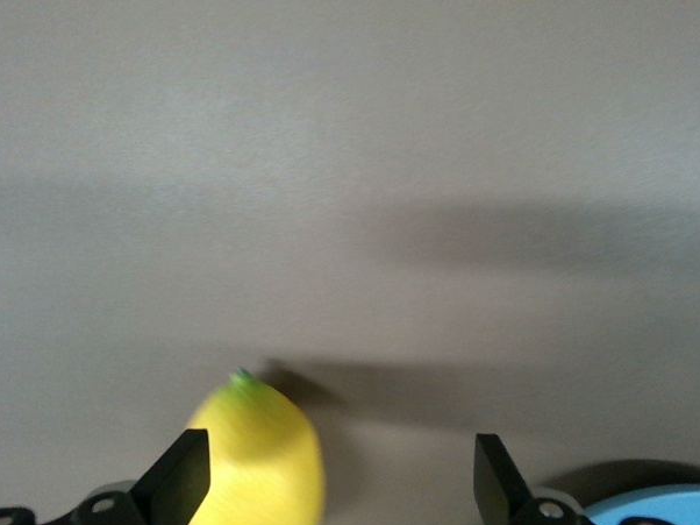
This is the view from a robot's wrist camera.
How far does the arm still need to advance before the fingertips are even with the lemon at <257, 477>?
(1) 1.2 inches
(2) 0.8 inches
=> 2
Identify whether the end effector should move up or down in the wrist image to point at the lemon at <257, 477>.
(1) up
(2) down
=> 2
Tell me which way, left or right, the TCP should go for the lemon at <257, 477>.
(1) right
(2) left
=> 2
